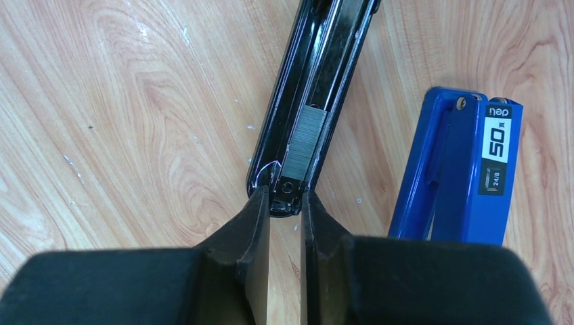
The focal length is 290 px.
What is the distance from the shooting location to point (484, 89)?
157 millimetres

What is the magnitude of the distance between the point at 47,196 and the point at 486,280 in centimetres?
18.7

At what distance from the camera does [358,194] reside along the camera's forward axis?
16.9 cm

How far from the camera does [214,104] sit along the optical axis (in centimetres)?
14.5

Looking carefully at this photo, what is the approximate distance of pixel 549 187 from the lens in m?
0.181

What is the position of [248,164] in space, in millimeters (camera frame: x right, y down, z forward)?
(-19, 2, 156)

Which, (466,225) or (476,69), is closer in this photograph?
(466,225)

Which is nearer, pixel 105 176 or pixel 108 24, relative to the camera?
pixel 108 24

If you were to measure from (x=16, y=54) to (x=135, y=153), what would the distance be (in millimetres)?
65

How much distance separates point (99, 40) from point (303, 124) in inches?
3.95

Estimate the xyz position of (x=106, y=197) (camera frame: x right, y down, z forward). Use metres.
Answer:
(-0.094, 0.019, 0.153)

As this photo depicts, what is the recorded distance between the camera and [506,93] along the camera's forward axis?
15.9cm

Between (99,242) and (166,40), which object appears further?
(99,242)

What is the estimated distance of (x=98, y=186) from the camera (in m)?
0.151

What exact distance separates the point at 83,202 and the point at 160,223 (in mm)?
41

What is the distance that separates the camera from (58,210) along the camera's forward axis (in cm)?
15.2

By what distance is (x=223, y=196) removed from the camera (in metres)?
0.160
